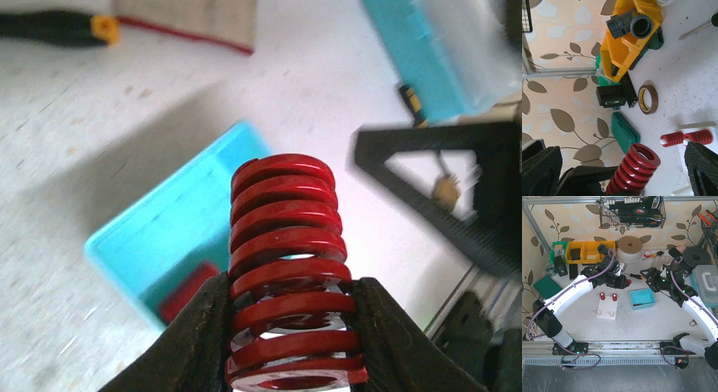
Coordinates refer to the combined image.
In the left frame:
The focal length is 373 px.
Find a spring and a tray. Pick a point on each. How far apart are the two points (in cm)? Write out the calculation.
Spring: at (287, 240), depth ≈ 8.3 cm
Tray: at (146, 230), depth ≈ 29.8 cm
Gap in the image plane ≈ 12.3 cm
Depth gap = 29.8 - 8.3 = 21.5 cm
Total distance = √(gap in the image plane² + depth gap²) = √(12.3² + 21.5²) = 24.8 cm
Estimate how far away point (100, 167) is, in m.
0.292
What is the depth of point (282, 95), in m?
0.402
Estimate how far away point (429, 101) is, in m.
0.501
